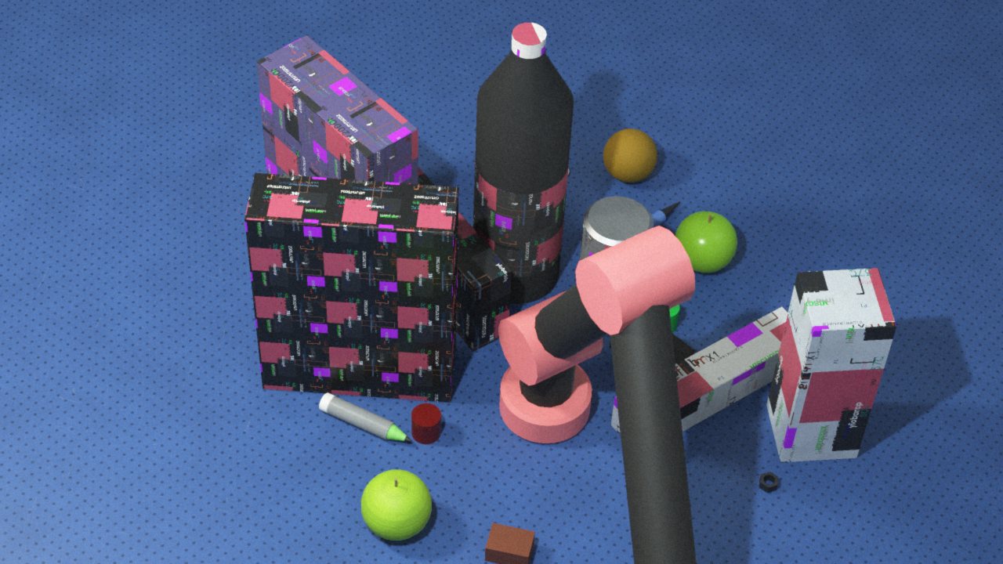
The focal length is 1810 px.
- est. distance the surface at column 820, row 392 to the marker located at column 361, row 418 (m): 0.42
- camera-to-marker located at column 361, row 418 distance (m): 1.66
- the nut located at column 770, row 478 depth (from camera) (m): 1.65
